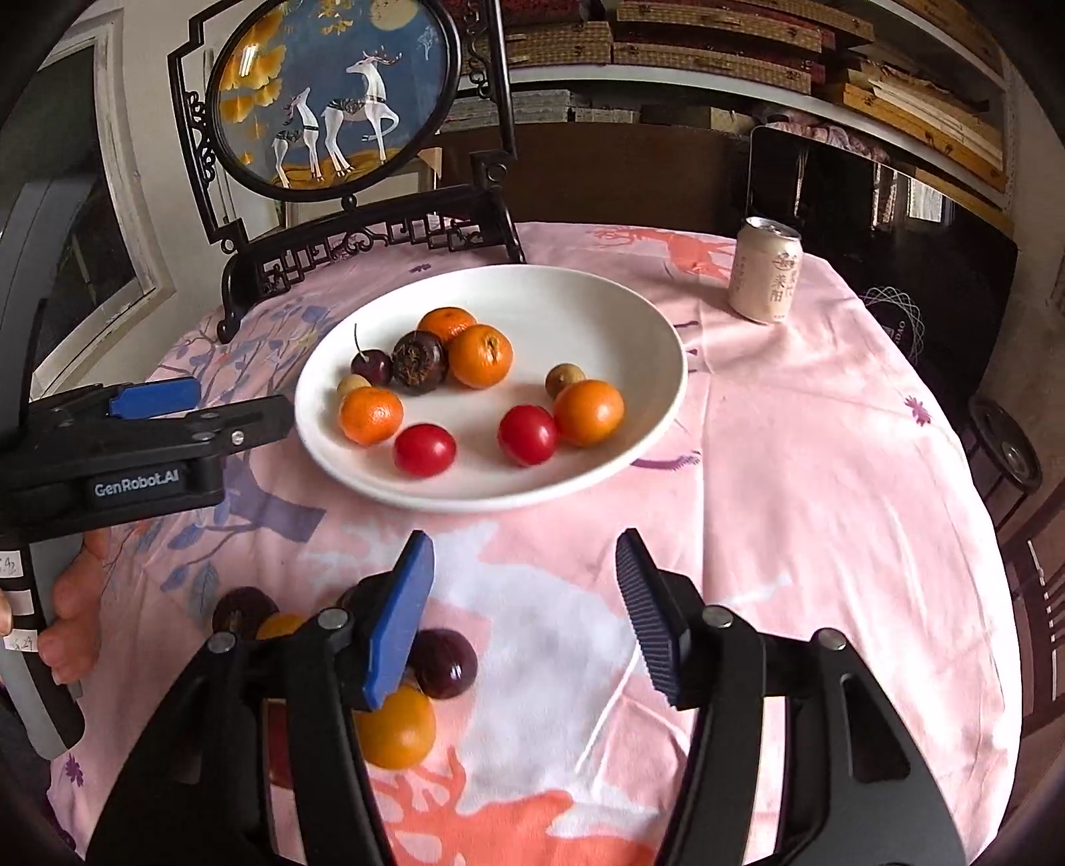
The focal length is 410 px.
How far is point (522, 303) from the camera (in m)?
0.34
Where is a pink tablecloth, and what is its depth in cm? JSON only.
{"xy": [832, 466], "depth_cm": 20.2}
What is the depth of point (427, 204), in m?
0.42
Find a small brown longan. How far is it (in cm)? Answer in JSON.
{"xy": [565, 380], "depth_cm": 23.6}
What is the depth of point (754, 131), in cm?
65.1
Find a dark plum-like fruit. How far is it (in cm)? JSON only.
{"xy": [442, 663], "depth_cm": 13.5}
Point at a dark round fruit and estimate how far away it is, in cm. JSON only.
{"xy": [419, 361], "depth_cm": 25.0}
